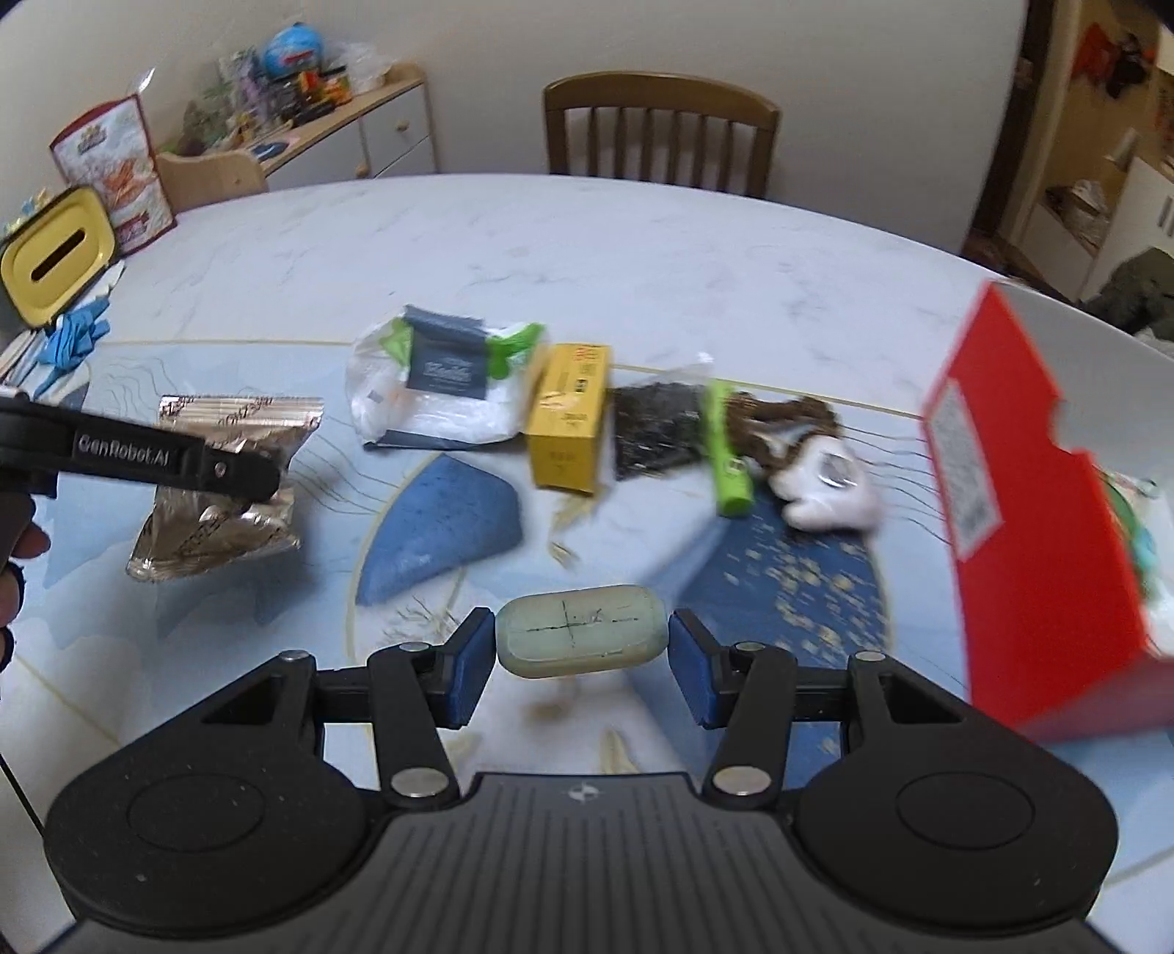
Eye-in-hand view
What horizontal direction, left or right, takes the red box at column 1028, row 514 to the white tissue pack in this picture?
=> left
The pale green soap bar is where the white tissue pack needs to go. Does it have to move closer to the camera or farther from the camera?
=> closer
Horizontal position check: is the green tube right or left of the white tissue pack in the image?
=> right
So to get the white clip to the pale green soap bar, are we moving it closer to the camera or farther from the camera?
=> closer
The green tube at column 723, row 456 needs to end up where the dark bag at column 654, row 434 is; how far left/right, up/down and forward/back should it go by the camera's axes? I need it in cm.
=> left: 3.4, then up: 1.1, then forward: 0.5
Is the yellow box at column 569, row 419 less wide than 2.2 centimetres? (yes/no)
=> No.
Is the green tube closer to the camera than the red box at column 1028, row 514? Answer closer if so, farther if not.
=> farther
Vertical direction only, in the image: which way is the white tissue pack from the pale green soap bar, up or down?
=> up
